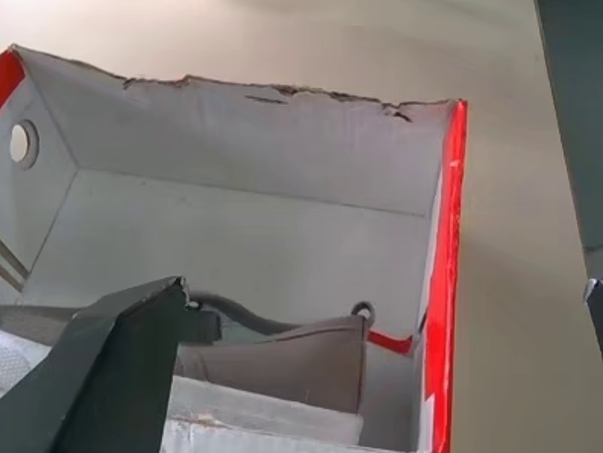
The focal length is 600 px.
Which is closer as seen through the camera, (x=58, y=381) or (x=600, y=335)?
(x=58, y=381)

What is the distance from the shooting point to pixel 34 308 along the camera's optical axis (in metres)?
0.225

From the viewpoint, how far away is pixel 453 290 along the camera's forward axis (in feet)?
0.596

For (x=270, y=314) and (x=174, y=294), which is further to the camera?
(x=270, y=314)

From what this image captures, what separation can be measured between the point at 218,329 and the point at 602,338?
17.2 cm

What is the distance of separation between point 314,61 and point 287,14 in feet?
0.154

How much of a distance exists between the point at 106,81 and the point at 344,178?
0.364 ft

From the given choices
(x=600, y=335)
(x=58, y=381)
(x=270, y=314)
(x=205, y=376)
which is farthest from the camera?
(x=270, y=314)

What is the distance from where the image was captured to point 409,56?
36.5 centimetres

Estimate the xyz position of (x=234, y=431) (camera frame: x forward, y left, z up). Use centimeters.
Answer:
(16.7, 1.9, -5.8)

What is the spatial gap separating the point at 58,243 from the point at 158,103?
0.295ft

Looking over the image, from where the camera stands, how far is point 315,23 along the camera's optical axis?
384 millimetres

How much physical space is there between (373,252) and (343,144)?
0.056m

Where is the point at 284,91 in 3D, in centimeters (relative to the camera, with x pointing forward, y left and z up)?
(24.2, 0.7, 5.3)

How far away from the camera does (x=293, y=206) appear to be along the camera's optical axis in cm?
30.3

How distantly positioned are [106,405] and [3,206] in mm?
222

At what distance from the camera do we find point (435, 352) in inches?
7.15

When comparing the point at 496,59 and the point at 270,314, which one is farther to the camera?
the point at 496,59

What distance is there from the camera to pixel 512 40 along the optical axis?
37.0 centimetres

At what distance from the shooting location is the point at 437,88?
349 mm

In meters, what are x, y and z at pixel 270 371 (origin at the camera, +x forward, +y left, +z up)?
(0.219, 0.011, -0.054)

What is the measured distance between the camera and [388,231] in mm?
293

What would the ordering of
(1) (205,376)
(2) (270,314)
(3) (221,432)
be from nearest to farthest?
(3) (221,432) → (1) (205,376) → (2) (270,314)
